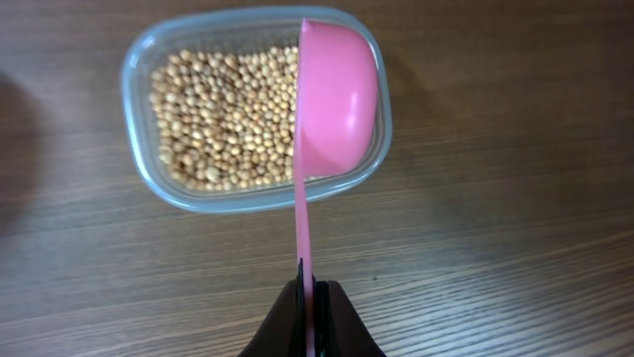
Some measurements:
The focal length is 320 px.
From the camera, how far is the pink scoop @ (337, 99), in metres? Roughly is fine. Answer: ~0.10 metres
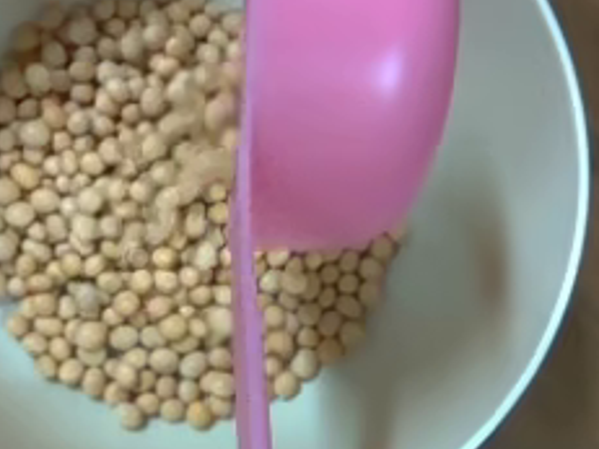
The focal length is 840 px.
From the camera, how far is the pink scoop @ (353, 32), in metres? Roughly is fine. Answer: ~0.11 metres
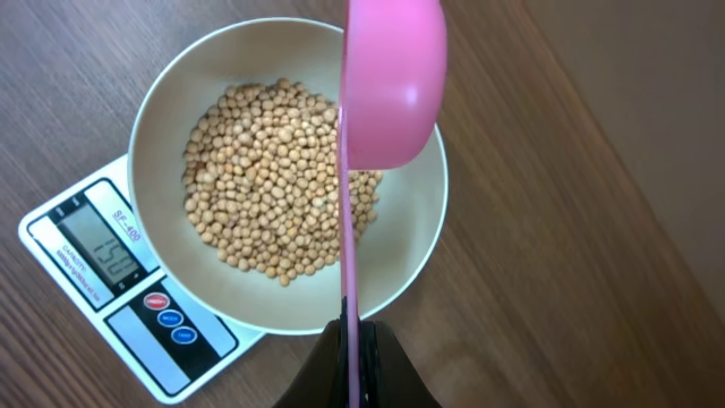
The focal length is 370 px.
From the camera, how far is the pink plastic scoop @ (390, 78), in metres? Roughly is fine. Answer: ~0.10 metres
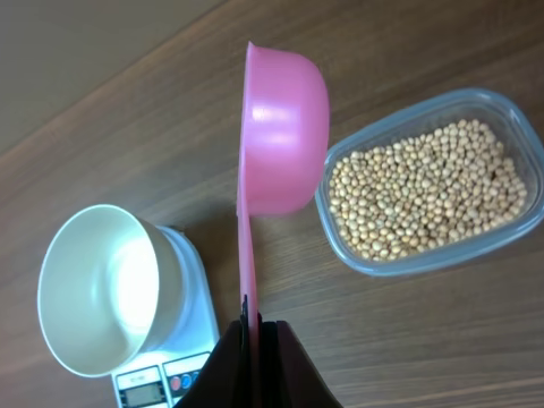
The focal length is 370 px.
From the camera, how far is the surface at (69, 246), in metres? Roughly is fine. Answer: ~0.40 metres
